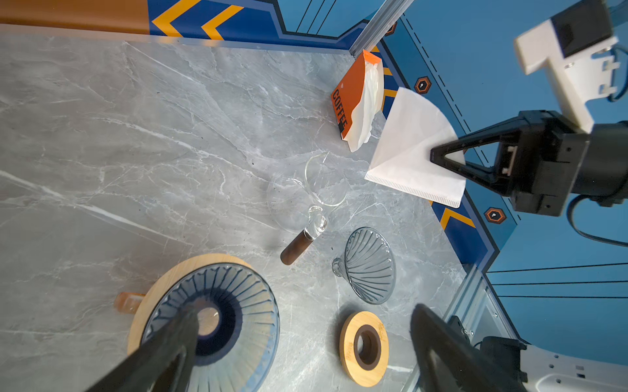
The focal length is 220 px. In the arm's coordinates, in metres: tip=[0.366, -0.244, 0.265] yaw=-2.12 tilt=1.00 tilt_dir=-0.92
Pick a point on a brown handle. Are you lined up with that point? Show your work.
Brown handle: at (295, 249)
Spot straight below the gripper: (226, 308)
Offset right in the picture ≈ 0.094 m
Offset up in the picture ≈ 0.069 m
Picture right, in the arm's axes = (cos(yaw), sin(yaw)) = (cos(-2.12), sin(-2.12)) = (-0.522, -0.853)
Picture up, in the arm's axes = (-sin(yaw), cos(yaw)) = (0.853, -0.522)
Move = offset right × picture right + offset up × picture up = 0.094 × (-0.522, -0.853) + 0.069 × (0.853, -0.522) = (0.010, -0.116) m
New position = tip + move = (0.366, -0.244) + (0.010, -0.116) = (0.376, -0.360) m
Length of the move = √(0.010² + (-0.116)²) = 0.116 m
Lined up (within 0.02 m)? 0.116 ≥ 0.02, so no
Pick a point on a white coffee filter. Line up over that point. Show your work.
White coffee filter: at (406, 142)
Spot straight below the gripper: (226, 308)
Offset right in the picture ≈ 0.160 m
Offset up in the picture ≈ 0.167 m
Picture right, in the arm's axes = (cos(yaw), sin(yaw)) = (cos(-2.12), sin(-2.12)) = (-0.522, -0.853)
Picture up, in the arm's axes = (-sin(yaw), cos(yaw)) = (0.853, -0.522)
Move = offset right × picture right + offset up × picture up = 0.160 × (-0.522, -0.853) + 0.167 × (0.853, -0.522) = (0.059, -0.224) m
New position = tip + move = (0.366, -0.244) + (0.059, -0.224) = (0.425, -0.468) m
Length of the move = √(0.059² + (-0.224)²) = 0.232 m
Already lined up (within 0.02 m)? 0.232 ≥ 0.02, so no
